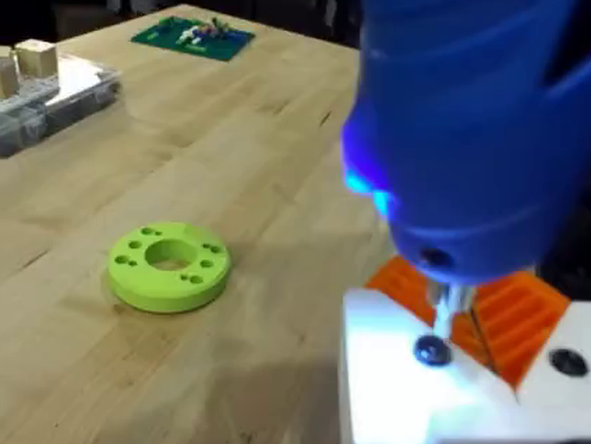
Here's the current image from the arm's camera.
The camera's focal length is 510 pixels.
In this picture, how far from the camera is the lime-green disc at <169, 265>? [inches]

That's 16.2 in.

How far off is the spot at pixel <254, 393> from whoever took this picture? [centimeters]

Approximately 32.9 cm.

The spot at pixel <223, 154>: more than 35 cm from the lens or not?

yes

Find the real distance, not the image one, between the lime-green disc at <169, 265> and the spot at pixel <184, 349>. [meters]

Best guess: 0.085 m.

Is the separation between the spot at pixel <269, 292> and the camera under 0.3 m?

no

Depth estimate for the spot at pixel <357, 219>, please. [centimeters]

It's 50.6 cm away.

